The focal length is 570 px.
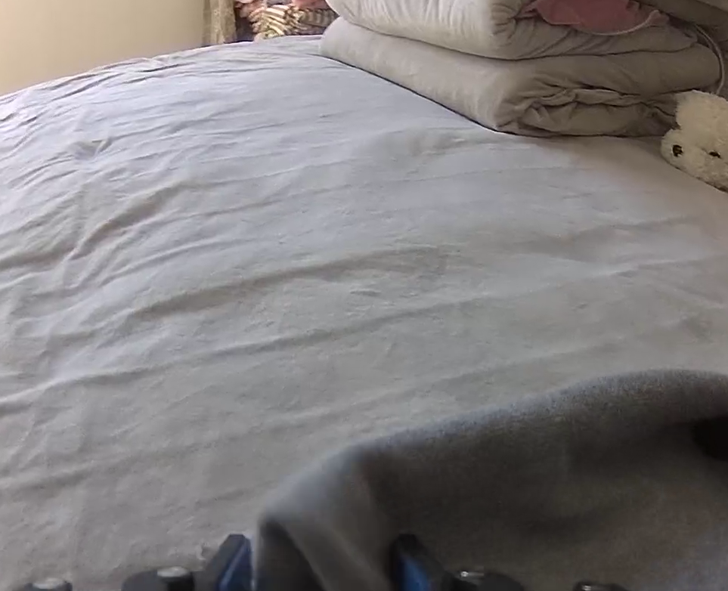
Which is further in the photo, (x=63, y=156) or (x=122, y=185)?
(x=63, y=156)

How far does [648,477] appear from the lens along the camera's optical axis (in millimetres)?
187

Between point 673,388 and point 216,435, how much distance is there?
19.1 cm

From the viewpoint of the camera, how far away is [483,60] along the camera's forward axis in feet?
2.151

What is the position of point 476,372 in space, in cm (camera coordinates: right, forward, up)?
(5.7, 28.0, -3.8)

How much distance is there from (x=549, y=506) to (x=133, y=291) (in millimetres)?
276

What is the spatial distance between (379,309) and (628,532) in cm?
18.8

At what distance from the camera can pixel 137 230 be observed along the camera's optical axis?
16.14 inches

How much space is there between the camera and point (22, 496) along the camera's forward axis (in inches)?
7.88

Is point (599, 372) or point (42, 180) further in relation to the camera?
point (42, 180)

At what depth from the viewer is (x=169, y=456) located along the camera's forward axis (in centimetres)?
22.5

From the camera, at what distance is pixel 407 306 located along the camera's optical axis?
0.329 metres

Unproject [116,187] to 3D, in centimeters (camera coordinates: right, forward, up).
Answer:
(-22.7, 48.8, 11.0)

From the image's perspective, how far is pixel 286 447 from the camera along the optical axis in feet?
0.767

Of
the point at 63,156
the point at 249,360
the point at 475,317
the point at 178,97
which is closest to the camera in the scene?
the point at 249,360

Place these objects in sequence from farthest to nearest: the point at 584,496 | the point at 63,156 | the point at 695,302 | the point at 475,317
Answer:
the point at 63,156
the point at 695,302
the point at 475,317
the point at 584,496

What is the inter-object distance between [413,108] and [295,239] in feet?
1.312

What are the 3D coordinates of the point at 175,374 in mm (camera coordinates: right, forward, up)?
(-95, 271, -38)

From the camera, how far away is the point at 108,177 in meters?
0.513

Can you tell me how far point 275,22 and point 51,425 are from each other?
5.849 feet

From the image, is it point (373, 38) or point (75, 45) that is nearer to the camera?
point (373, 38)

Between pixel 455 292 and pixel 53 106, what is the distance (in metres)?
0.836

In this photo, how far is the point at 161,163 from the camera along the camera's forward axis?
1.757ft
